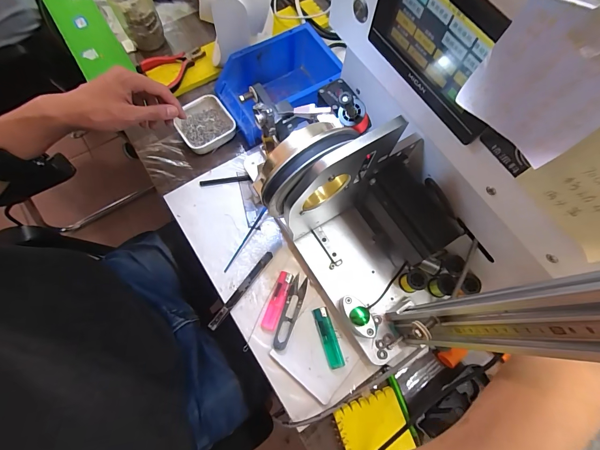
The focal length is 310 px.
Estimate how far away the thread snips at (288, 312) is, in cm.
42.3
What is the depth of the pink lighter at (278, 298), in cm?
42.4
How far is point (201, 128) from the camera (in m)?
0.482
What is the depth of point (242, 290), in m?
0.424
